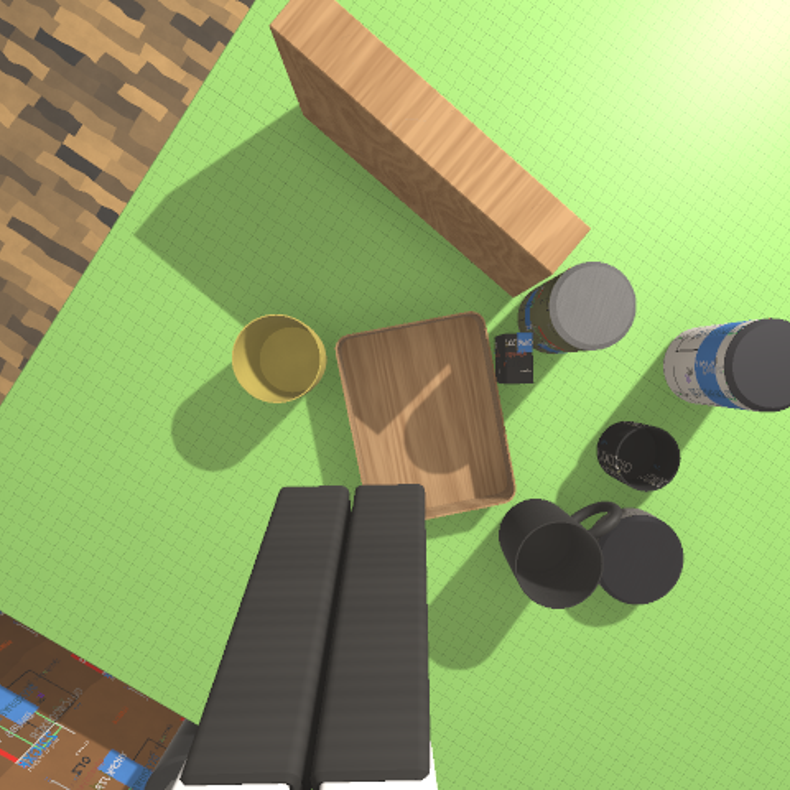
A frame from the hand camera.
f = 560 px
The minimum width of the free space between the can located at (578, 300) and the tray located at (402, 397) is 0.035 meters.
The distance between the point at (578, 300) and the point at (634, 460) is 0.204 meters.
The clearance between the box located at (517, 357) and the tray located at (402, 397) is 0.005 meters.
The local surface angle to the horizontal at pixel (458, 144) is 0 degrees.
